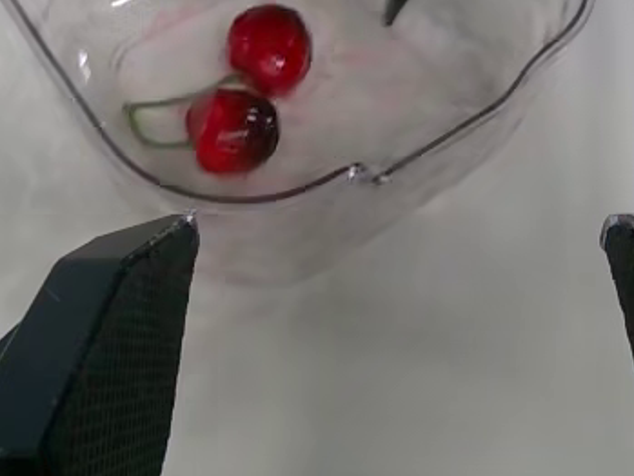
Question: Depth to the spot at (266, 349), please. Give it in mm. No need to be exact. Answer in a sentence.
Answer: The spot at (266, 349) appears at a camera distance of 223 mm.

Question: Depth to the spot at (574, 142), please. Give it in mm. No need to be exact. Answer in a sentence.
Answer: The spot at (574, 142) appears at a camera distance of 262 mm.

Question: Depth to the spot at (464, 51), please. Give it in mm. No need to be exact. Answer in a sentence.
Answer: The spot at (464, 51) appears at a camera distance of 278 mm.

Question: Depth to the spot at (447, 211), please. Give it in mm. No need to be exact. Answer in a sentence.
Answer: The spot at (447, 211) appears at a camera distance of 247 mm.

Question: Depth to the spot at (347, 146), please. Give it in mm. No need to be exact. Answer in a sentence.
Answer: The spot at (347, 146) appears at a camera distance of 259 mm.

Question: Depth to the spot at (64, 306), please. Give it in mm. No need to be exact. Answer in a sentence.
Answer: The spot at (64, 306) appears at a camera distance of 71 mm.

